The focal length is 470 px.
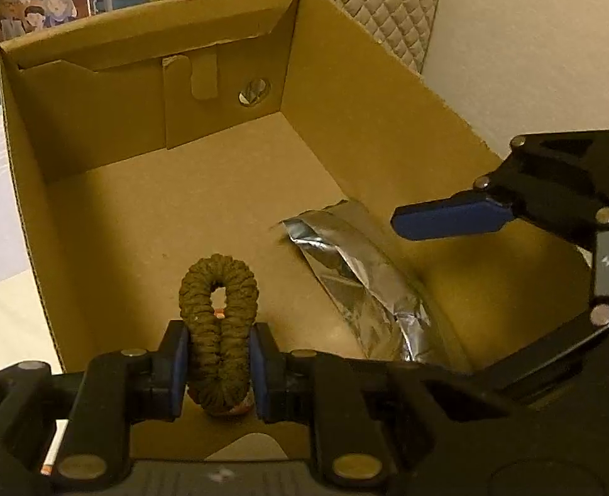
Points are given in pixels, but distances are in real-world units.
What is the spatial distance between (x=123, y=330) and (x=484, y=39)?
68.8 cm

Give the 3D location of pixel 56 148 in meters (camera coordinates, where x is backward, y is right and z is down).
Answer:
(-0.289, -0.171, -0.069)

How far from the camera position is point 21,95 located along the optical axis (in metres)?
0.24

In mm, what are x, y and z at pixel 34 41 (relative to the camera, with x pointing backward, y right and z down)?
(-216, -150, -118)

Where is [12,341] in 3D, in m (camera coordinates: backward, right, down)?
(-0.246, -0.178, 0.062)

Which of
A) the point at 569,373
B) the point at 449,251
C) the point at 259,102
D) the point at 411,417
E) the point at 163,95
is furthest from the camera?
the point at 259,102

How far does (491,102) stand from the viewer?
717mm

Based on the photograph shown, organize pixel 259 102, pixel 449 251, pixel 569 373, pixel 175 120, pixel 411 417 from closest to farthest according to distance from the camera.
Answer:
pixel 411 417 → pixel 569 373 → pixel 449 251 → pixel 175 120 → pixel 259 102

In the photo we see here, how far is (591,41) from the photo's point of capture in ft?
1.71

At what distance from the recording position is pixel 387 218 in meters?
0.32

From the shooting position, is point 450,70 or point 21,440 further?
point 450,70

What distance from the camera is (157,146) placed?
34.3cm

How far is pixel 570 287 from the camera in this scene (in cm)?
20.4

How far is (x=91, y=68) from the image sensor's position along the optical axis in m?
0.26

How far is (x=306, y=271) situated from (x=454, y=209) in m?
0.14

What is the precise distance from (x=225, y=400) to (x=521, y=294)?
0.17 metres

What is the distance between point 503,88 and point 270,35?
519 millimetres

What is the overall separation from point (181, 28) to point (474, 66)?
0.60 m

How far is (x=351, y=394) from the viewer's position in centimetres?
8.6

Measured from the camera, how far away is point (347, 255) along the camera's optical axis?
0.850 ft

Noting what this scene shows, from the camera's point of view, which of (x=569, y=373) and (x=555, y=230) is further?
(x=555, y=230)

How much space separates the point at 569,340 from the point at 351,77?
0.23 meters
